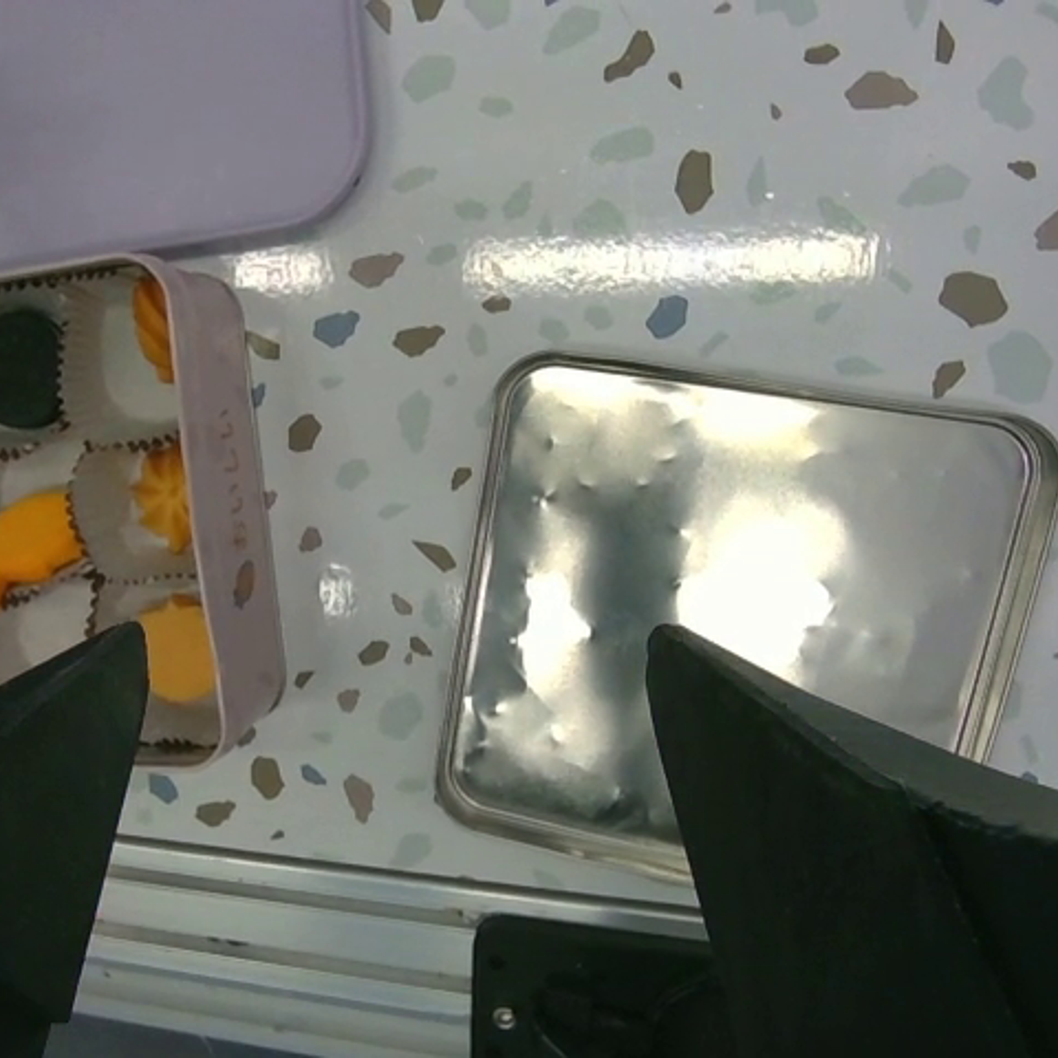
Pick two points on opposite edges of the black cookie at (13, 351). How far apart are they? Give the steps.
Physical size ~ 4.5 cm
Edges: (13, 311), (13, 426)
Size in the image = 426 - 311 = 115 px
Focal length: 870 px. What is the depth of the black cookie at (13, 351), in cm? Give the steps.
Distance from the camera = focal length * physical size / size in the image = 870 * 4.5 / 115 = 34.0 cm
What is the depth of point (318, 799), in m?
0.362
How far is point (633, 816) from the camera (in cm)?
33.3
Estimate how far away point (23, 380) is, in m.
0.342
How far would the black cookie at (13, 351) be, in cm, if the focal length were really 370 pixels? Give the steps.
Distance from the camera = focal length * physical size / size in the image = 370 * 4.5 / 115 = 14.5 cm
